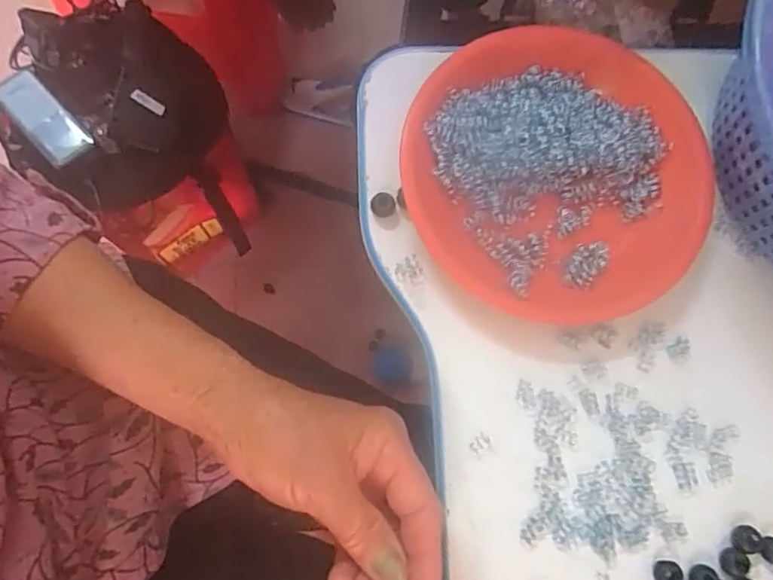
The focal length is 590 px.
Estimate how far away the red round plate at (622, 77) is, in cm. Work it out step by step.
Opposite edges: (399, 175), (713, 175)
Real size: about 20.4 cm
Size in the image = 713 - 399 = 314 px
Depth = focal length * real size / size in the image = 590 * 20.4 / 314 = 38.3 cm
